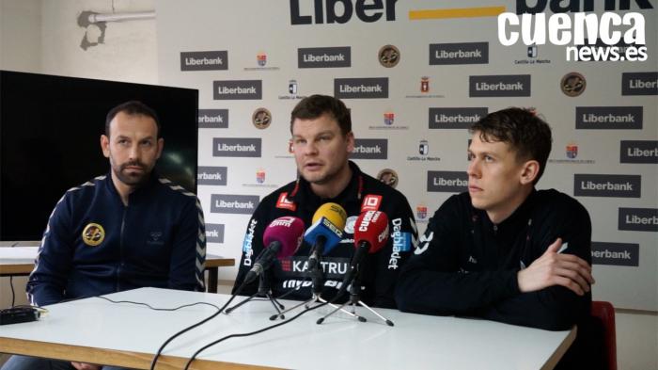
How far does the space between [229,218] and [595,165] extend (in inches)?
95.0

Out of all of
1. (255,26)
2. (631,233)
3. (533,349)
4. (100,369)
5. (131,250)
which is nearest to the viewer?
(533,349)

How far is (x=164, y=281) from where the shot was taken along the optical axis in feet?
8.67

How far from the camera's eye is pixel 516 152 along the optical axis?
211cm

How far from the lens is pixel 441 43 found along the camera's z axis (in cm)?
451

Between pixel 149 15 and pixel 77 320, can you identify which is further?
pixel 149 15

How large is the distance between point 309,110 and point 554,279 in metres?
1.09

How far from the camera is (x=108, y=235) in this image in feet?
8.47

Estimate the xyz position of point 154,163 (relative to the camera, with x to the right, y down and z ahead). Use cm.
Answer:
(-67, -8, 273)

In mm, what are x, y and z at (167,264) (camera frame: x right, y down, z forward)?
(-602, 295, 2645)

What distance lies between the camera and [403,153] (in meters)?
4.57

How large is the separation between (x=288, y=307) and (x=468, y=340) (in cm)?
62

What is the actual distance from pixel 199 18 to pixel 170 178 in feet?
6.00

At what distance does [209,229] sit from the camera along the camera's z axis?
16.4 feet

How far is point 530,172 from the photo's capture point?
211cm

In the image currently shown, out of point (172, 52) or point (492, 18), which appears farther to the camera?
point (172, 52)

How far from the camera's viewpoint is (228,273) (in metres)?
4.97

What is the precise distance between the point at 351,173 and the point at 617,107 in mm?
2263

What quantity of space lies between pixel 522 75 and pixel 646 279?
1.40m

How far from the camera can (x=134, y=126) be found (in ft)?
8.89

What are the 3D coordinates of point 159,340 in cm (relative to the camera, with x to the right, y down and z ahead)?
(-39, 35, 162)

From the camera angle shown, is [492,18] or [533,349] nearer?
[533,349]

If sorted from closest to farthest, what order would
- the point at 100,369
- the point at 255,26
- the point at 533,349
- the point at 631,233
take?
the point at 533,349 < the point at 100,369 < the point at 631,233 < the point at 255,26
